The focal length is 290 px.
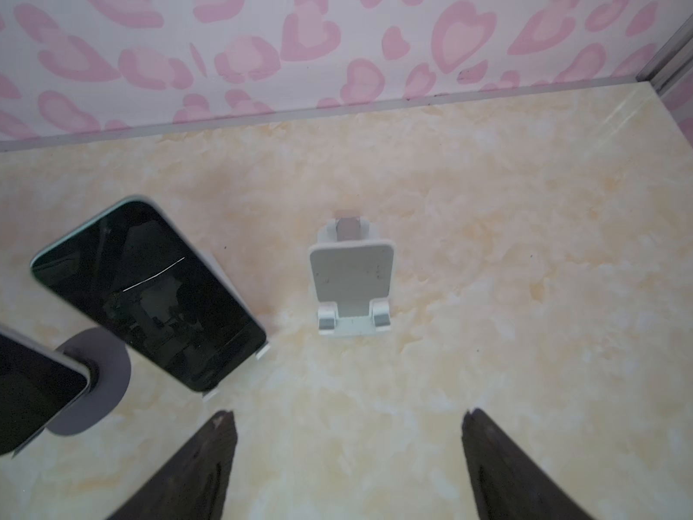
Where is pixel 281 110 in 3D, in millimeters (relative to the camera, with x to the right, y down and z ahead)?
(-90, -192, 403)

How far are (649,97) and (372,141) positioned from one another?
1.202 feet

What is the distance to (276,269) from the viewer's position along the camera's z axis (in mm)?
303

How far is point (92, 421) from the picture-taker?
25.5 centimetres

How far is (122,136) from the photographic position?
0.38 meters

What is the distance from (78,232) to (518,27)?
0.46 meters

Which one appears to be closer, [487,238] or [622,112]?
[487,238]

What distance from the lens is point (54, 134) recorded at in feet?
1.29

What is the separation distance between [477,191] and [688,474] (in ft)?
0.93

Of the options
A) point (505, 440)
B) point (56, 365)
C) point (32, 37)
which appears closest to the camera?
point (505, 440)

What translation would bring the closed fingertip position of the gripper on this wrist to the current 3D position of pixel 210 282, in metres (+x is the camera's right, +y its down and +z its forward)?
(-0.099, -0.036, 0.115)

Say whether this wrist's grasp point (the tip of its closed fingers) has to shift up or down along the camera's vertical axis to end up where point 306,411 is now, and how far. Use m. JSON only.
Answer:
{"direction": "down", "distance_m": 0.074}

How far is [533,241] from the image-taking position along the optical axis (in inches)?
12.22

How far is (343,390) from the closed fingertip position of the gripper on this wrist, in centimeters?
17.7

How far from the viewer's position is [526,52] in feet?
1.21

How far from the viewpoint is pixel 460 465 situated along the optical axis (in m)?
0.24

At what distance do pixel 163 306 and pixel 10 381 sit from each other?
0.11 metres

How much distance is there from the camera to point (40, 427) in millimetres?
209

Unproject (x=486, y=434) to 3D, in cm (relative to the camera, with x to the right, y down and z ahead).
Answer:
(3.8, 4.5, 8.0)

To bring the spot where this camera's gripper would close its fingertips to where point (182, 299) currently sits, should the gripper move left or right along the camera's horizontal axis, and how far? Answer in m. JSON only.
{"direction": "left", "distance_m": 0.115}

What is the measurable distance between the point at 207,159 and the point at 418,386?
335 mm

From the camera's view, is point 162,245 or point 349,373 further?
point 349,373

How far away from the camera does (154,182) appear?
34.4 centimetres

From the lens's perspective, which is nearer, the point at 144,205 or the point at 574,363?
the point at 144,205

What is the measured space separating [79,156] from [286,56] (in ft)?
0.92

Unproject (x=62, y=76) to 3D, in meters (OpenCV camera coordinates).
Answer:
(-0.325, -0.195, 0.331)

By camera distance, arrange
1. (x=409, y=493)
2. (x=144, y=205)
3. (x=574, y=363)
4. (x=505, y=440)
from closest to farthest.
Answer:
(x=505, y=440), (x=144, y=205), (x=409, y=493), (x=574, y=363)
